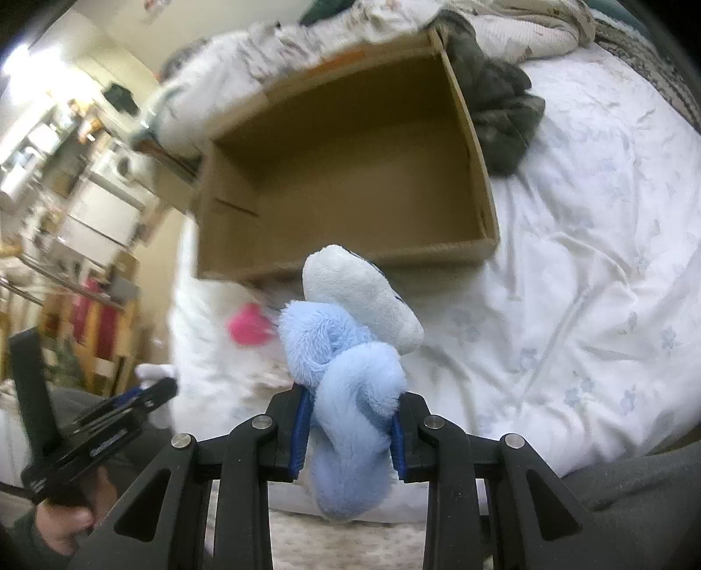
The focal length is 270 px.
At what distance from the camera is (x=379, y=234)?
0.896 ft

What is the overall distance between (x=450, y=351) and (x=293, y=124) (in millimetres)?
294

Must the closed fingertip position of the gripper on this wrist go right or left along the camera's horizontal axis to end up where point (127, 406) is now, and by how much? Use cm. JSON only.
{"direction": "left", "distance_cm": 16.1}

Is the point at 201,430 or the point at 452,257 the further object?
the point at 201,430

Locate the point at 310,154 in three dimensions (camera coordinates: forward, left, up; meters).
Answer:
(0.318, 0.050, 0.199)

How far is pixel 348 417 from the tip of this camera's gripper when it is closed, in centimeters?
3.9

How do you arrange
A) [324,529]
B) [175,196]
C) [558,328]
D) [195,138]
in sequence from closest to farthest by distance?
[558,328] < [324,529] < [195,138] < [175,196]

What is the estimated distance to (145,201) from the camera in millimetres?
2122

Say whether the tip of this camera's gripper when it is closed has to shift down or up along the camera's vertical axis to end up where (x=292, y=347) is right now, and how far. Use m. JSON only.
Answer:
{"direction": "up", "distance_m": 0.018}

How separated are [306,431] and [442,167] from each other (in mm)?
272

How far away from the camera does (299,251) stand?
0.315m

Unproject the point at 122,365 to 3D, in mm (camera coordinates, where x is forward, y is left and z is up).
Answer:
(890, 1041, -284)

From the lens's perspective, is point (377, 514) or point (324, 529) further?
point (324, 529)

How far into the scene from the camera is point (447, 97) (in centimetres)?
20.3

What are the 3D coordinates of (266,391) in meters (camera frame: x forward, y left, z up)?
(0.260, 0.085, -0.090)

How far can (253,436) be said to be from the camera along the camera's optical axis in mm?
70

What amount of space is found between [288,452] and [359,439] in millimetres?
30

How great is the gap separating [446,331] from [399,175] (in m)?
0.172

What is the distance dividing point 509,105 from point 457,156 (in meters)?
0.100

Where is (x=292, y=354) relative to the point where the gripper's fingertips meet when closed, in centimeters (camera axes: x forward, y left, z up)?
(-1.8, 2.5, 1.5)

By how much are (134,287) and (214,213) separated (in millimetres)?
1797

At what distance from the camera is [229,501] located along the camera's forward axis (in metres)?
0.045

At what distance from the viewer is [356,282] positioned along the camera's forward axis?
11.4cm

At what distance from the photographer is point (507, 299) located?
0.661ft

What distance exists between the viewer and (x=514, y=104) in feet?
0.638

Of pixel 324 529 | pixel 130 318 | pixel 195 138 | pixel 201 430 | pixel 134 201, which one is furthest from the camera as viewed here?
pixel 134 201
